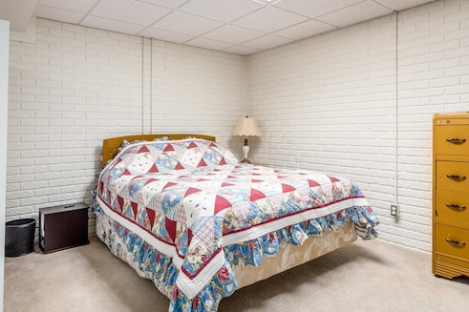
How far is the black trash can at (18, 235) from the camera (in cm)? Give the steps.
Edges: (20, 218), (20, 256)
Physical size ≈ 33.6 cm
Size in pixels = 256 - 218 = 38 px
Focal length ≈ 330 px
Distance from the camera = focal length × physical size / size in pixels = 330 × 33.6 / 38 = 291.8 cm
